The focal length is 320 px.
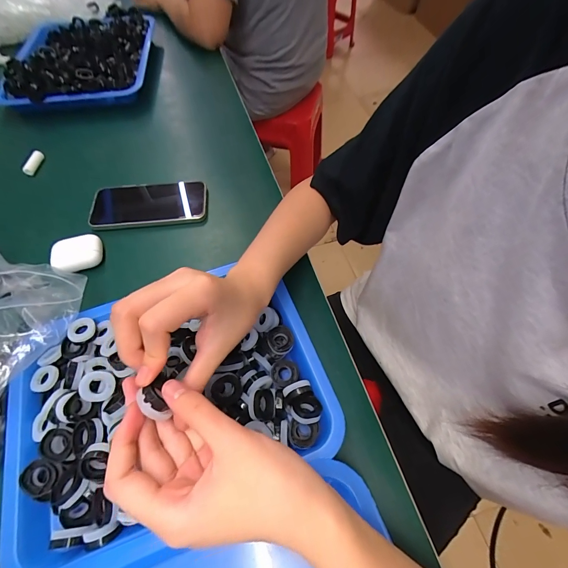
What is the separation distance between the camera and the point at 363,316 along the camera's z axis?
0.47 meters

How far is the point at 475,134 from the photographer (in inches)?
8.83

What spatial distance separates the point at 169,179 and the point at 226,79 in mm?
291

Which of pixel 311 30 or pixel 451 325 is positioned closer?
pixel 451 325

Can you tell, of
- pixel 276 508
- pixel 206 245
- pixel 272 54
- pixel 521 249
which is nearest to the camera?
pixel 276 508

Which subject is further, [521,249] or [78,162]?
[78,162]

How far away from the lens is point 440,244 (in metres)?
0.29

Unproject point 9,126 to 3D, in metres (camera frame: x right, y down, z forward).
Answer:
(-0.496, -0.284, 0.571)

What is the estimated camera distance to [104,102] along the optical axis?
0.58 m

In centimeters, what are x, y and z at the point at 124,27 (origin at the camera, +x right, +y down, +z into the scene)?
(-35.0, -56.0, 69.2)

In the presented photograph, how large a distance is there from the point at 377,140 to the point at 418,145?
0.05 m

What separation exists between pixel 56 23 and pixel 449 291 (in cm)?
107.5

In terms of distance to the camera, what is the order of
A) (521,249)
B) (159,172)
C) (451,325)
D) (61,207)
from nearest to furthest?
(521,249) → (451,325) → (61,207) → (159,172)

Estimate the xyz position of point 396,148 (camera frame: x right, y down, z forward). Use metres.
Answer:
(0.100, -0.120, 0.280)

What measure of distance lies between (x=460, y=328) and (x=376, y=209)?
0.492 ft

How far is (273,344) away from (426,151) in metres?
0.22

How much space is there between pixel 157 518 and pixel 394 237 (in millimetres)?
321

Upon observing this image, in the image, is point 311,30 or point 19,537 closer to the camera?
point 19,537

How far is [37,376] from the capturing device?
31.0 centimetres

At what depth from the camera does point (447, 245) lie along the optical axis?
279 millimetres

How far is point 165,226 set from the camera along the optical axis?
44.2cm

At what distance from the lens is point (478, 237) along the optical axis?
0.25 meters

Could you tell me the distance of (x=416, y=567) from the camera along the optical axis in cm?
20.3
